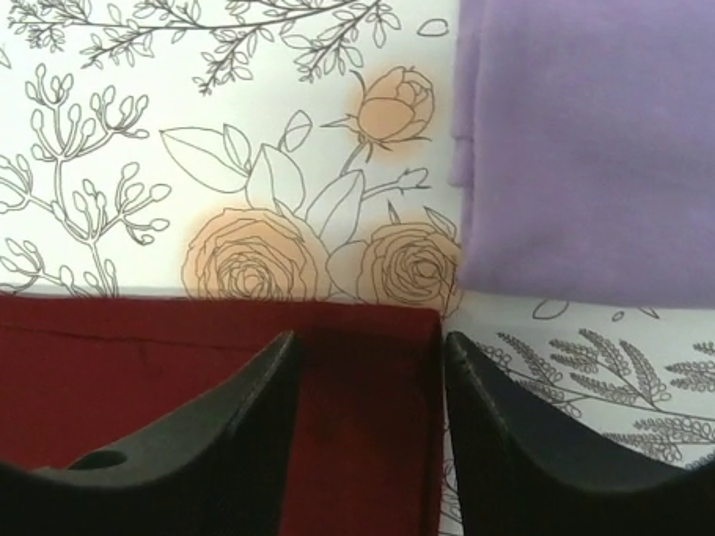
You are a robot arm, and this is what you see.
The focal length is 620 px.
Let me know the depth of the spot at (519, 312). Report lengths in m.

Close to 0.149 m.

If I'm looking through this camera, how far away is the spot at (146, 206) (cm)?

About 16.3 cm from the camera.

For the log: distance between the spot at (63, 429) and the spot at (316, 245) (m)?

approx 0.092 m

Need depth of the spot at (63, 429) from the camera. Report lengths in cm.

Depth: 17.7 cm.

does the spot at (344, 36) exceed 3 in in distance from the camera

yes

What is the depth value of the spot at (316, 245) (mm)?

Maybe 156 mm.

